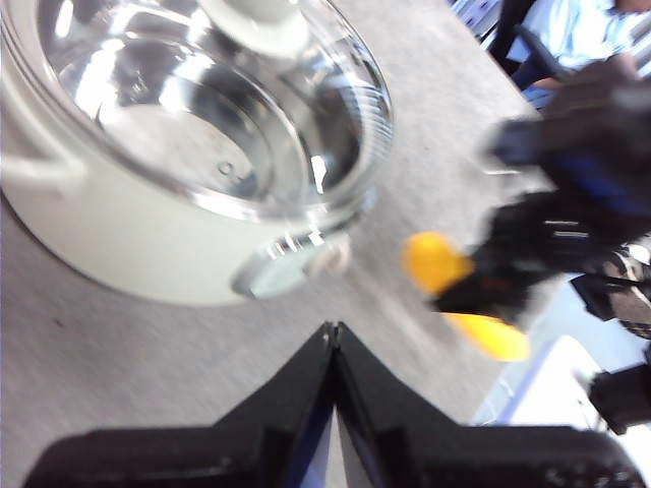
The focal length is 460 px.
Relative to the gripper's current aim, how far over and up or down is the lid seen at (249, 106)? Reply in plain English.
Correction is 73 millimeters left and 44 millimeters up.
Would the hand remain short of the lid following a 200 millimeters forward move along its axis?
Yes.
